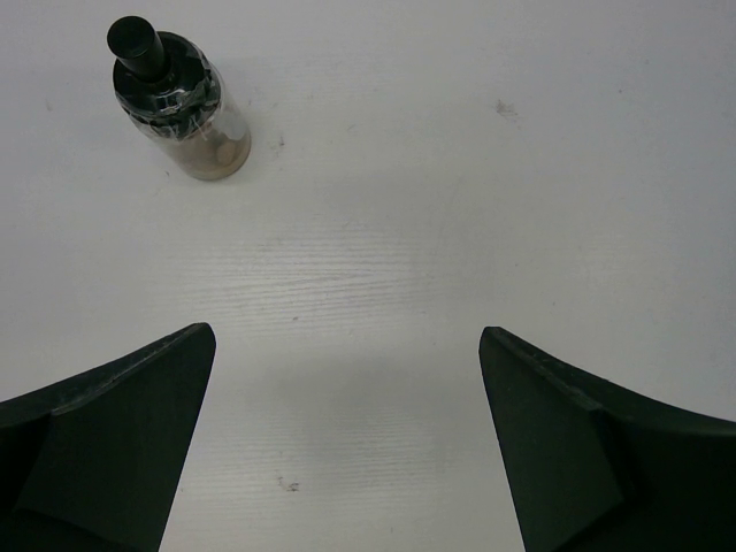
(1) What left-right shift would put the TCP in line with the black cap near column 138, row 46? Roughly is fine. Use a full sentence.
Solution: Laterally, the black cap near column 138, row 46 lies away from the gripper tips by 11 centimetres left.
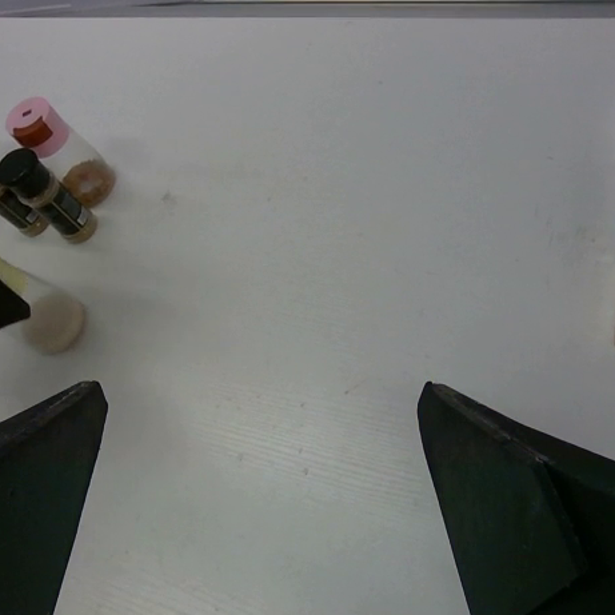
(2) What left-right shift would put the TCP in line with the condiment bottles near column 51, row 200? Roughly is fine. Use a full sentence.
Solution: Laterally, the condiment bottles near column 51, row 200 lies away from the gripper tips by 19 centimetres left.
